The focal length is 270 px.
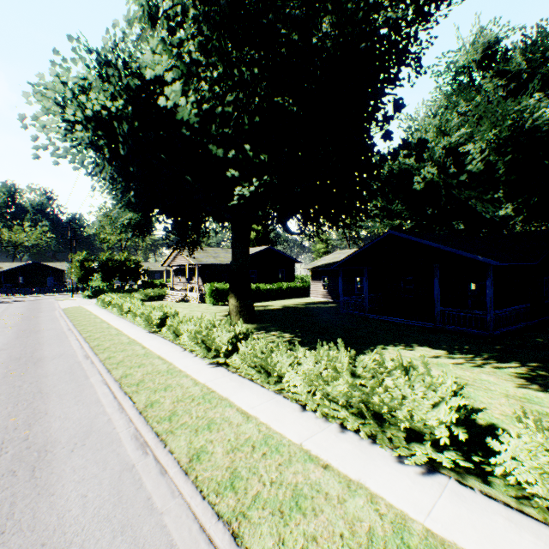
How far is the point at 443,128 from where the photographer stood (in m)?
29.3

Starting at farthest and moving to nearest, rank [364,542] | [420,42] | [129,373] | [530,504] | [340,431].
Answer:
1. [420,42]
2. [129,373]
3. [340,431]
4. [530,504]
5. [364,542]

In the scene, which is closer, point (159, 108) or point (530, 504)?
point (530, 504)

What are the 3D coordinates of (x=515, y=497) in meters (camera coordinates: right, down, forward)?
(3.59, 3.31, 4.09)

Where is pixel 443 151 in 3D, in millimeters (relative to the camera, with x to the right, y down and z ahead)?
(16704, -12199, 27203)

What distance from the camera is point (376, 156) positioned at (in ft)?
111

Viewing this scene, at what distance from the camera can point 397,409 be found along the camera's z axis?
5.15m

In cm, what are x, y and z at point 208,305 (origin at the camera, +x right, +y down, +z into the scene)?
(-678, 323, 2834)

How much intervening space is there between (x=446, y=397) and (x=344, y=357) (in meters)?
2.15

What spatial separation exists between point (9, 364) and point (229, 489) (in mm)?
11767

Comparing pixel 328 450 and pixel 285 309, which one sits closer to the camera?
pixel 328 450

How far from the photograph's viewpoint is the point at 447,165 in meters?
27.8

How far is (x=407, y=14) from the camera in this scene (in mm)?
10500

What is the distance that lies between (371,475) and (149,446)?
13.8ft

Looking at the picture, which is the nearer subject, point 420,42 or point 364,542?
point 364,542

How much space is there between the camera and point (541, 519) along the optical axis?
3.61 metres

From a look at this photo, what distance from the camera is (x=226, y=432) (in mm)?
5723

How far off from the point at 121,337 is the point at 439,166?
1275 inches

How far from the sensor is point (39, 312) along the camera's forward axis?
26.2 metres

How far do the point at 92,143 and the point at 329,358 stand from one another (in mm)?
12801

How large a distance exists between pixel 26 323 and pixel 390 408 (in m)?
25.4

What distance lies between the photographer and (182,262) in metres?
33.4

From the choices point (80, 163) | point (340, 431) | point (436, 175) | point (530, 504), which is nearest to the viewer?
point (530, 504)
